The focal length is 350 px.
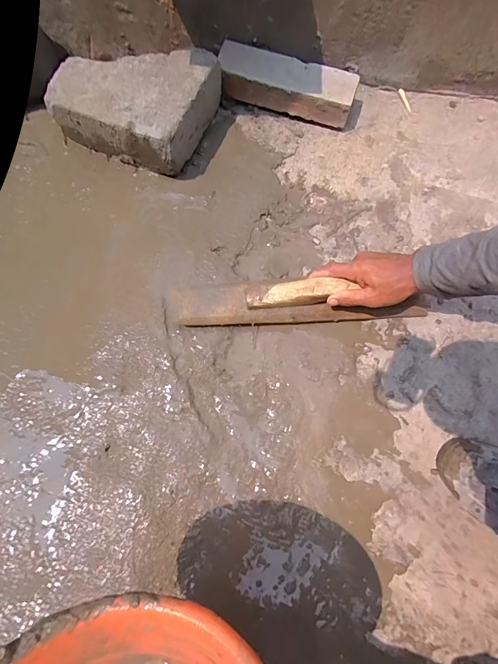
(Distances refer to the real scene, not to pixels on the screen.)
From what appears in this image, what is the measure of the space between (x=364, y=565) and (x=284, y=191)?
59.8 centimetres

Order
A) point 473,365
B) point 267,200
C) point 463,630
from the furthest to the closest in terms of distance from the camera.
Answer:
point 267,200 → point 473,365 → point 463,630

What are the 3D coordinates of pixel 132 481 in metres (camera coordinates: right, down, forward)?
(-0.162, 0.208, 0.491)

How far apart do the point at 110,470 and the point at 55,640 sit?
0.258m

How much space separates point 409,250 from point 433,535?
1.428 ft

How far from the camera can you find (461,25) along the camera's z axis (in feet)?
1.913

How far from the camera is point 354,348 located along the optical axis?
0.555 meters

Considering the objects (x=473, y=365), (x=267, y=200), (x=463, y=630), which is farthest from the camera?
(x=267, y=200)

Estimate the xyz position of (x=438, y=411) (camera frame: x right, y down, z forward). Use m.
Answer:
(0.282, 0.119, 0.526)

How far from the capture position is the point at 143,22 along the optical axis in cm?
64.5

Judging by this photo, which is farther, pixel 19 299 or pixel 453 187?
pixel 453 187

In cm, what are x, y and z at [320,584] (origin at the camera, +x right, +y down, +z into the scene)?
(9.3, 33.2, 46.4)

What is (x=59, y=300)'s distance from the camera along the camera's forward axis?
57.3 cm

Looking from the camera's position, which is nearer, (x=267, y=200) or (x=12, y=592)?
(x=12, y=592)

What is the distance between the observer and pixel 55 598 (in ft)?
1.473

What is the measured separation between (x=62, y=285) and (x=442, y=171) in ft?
2.291

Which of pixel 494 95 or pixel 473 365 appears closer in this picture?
pixel 473 365

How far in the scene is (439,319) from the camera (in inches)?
22.48

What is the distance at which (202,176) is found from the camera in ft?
2.050

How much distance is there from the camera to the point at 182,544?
18.57 inches

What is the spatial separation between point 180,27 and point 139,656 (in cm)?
89.1

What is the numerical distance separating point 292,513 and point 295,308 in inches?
11.44

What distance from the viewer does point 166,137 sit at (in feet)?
1.791
